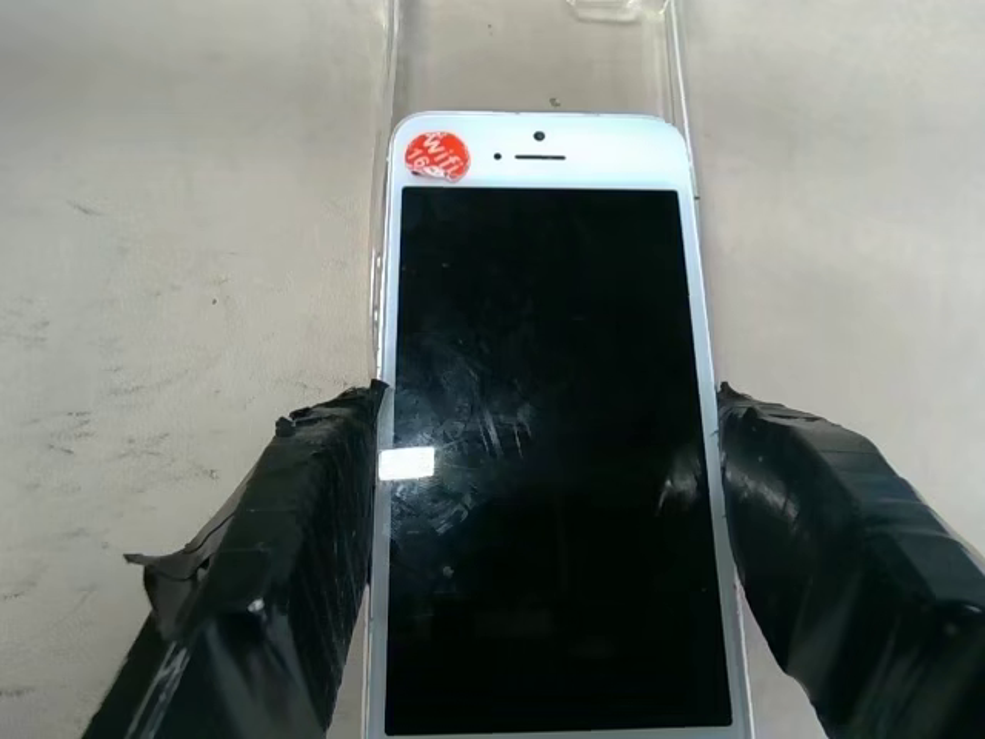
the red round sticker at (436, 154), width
For the red round sticker at (436, 154), the width is 1.2 cm.
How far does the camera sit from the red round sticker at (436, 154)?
Along the camera's viewing axis, the red round sticker at (436, 154) is 11.6 cm out.
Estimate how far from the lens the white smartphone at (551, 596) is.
The depth of the white smartphone at (551, 596) is 9.2 cm.
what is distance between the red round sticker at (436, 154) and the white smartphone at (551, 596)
The vector from the red round sticker at (436, 154) to the white smartphone at (551, 596) has a length of 8.2 cm.
